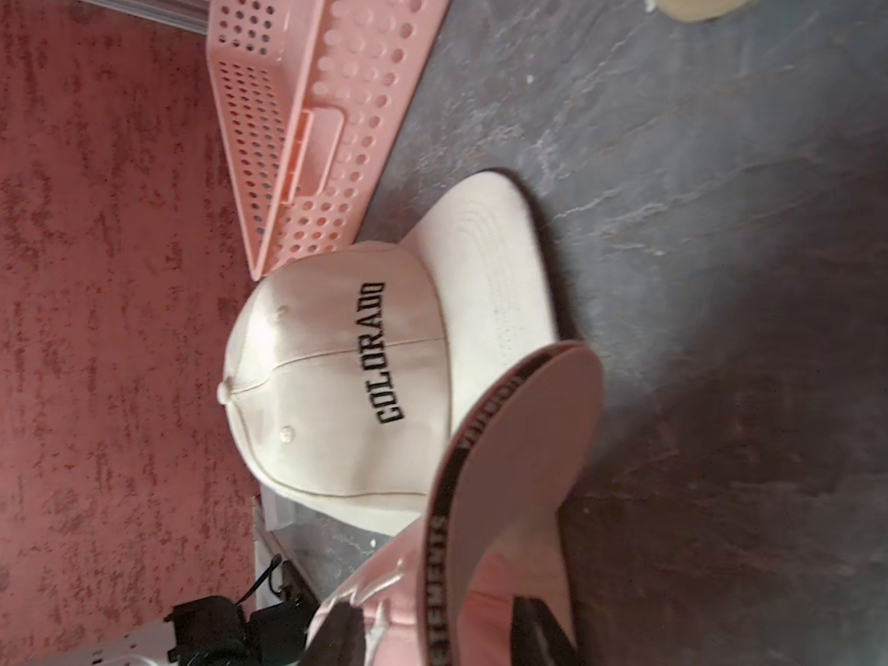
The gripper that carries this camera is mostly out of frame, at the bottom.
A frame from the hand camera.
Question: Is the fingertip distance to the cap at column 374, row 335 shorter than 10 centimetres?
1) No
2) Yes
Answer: 1)

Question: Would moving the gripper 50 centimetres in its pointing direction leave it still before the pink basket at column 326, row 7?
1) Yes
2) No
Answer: 2)

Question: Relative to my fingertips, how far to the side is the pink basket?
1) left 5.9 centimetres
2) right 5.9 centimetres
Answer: 1)

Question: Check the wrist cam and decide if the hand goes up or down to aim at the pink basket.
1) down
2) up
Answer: 2)

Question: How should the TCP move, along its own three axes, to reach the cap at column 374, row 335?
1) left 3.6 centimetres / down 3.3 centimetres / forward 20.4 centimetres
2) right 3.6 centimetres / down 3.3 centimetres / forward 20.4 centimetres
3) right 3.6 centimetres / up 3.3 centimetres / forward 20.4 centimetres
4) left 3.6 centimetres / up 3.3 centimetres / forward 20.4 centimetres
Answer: 1)

